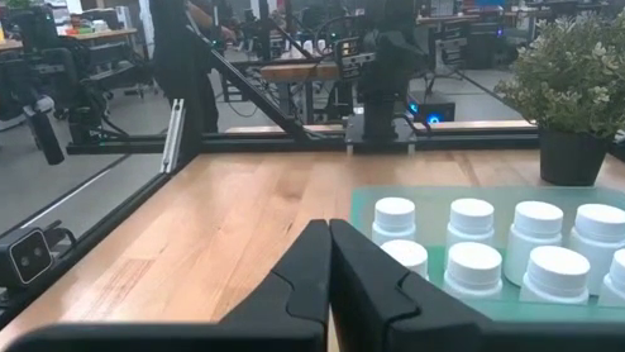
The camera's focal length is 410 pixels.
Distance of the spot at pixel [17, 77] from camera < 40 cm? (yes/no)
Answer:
no
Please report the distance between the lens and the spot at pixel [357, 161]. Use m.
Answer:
approximately 0.707 m
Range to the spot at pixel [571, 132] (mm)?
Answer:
approximately 539 mm
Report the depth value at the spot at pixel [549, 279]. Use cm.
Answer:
approximately 28.4 cm
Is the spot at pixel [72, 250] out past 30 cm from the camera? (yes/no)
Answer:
yes
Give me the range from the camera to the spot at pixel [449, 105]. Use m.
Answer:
approximately 2.770 m
